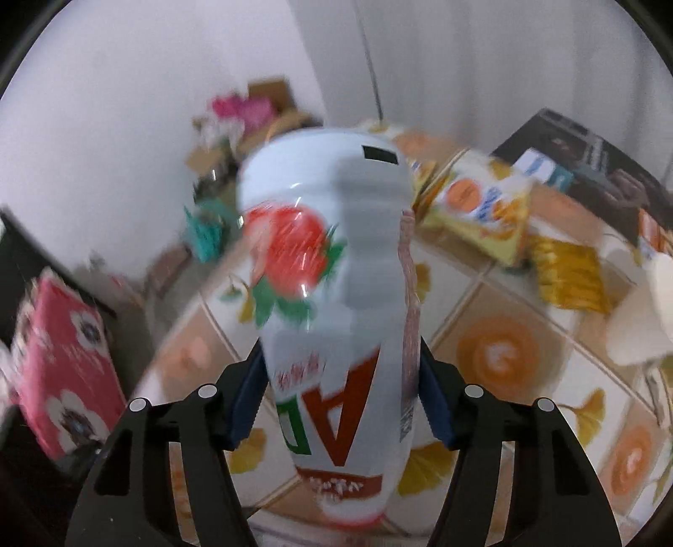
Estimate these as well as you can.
Point to a white drink bottle. It may not be in the frame, in which case answer "none". (332, 303)
